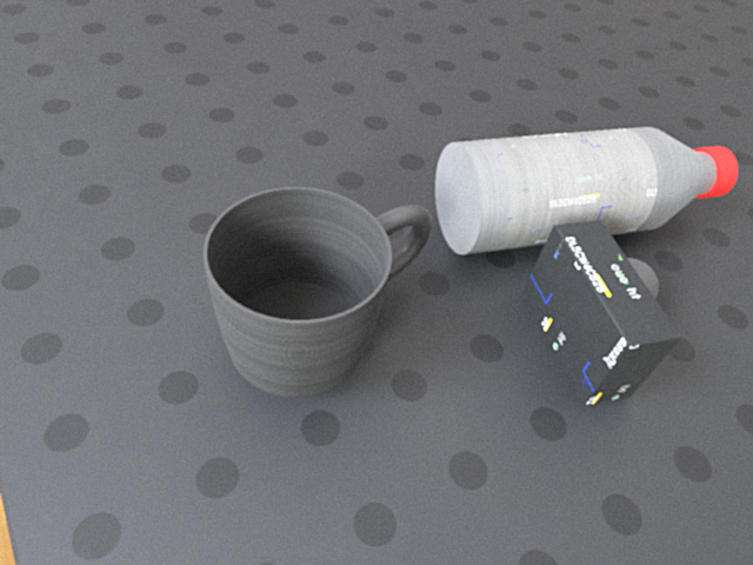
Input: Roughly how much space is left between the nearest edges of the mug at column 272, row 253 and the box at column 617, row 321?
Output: 6 cm.
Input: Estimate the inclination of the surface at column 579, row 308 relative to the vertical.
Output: 0 deg.
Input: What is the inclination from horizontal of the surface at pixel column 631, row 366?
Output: 90 deg.
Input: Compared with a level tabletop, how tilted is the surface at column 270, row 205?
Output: 89 deg.
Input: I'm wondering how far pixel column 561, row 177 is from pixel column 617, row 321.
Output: 9 cm.
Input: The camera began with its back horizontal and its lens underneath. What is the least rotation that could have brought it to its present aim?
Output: 41 deg.
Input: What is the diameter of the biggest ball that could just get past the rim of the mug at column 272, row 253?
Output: 7 cm.
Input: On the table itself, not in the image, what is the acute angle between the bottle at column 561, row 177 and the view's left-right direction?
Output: 16 deg.
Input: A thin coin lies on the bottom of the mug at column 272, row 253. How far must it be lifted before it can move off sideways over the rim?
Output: 6 cm.
